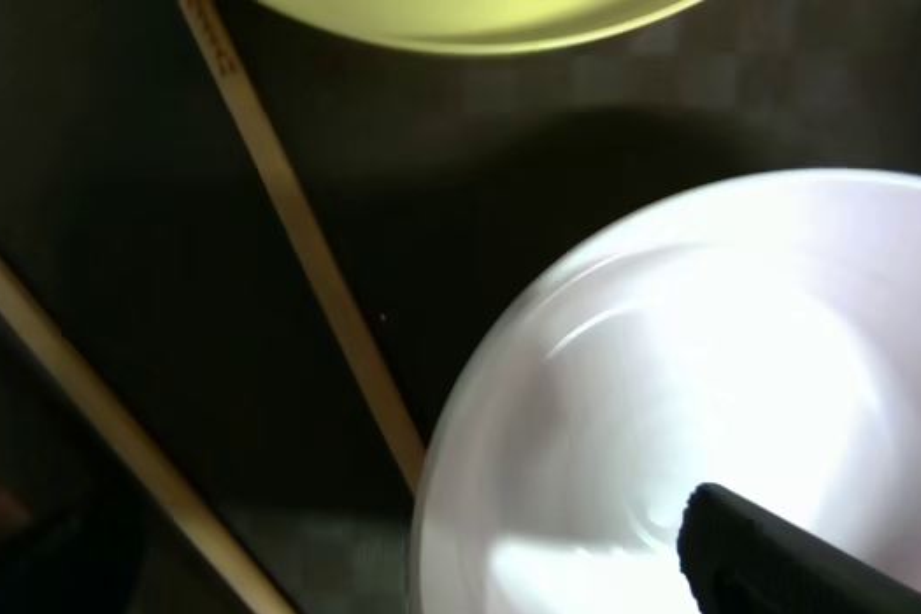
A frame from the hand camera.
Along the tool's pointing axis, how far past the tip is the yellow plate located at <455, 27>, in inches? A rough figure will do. 3 inches.
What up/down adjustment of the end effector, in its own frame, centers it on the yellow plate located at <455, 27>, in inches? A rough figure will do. 3 inches up.
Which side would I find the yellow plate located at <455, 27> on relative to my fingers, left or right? Right.
